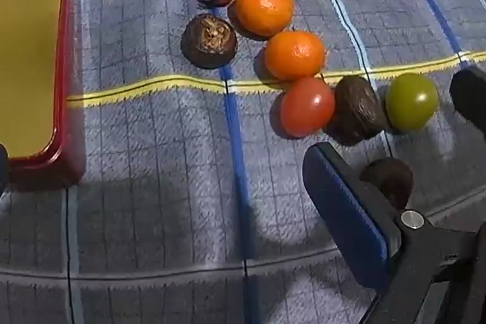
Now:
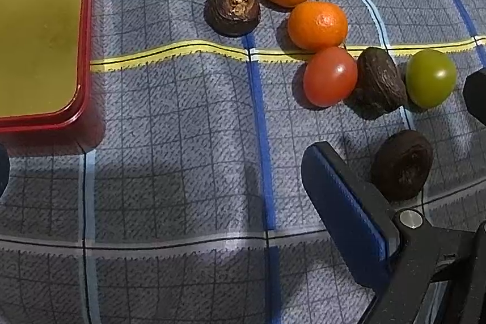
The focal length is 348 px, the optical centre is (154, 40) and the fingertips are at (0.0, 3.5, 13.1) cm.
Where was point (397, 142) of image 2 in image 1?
[375, 169]
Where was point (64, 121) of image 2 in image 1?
[43, 162]
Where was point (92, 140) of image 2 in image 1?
[73, 175]
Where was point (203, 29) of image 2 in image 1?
[180, 63]
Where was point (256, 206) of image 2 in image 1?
[233, 238]
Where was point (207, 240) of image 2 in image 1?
[186, 272]
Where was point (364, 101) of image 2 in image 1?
[342, 130]
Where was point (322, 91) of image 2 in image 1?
[299, 121]
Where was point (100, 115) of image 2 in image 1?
[80, 150]
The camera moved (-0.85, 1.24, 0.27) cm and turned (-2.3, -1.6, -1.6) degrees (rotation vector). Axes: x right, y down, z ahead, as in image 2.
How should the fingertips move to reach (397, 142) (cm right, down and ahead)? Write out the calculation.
In image 1: (375, 169)
Lens distortion: too large to triangulate
Estimated depth ≈ 14.1 cm
Right of the camera ≈ 12.5 cm
Down from the camera ≈ 5.2 cm
From the fingertips = (right, down, depth) - fingertips = (12.5, 5.2, 14.1) - (0.0, 3.5, 13.1) = (12.5, 1.7, 1.0) cm
Between the fingers? no
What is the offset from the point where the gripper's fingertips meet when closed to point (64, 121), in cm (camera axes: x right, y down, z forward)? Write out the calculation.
In image 1: (43, 162)
Lens distortion: too large to triangulate
Estimated depth ≈ 14.2 cm
Right of the camera ≈ -3.8 cm
Down from the camera ≈ 3.4 cm
From the fingertips = (right, down, depth) - fingertips = (-3.8, 3.4, 14.2) - (0.0, 3.5, 13.1) = (-3.8, -0.1, 1.1) cm
Between the fingers? maybe
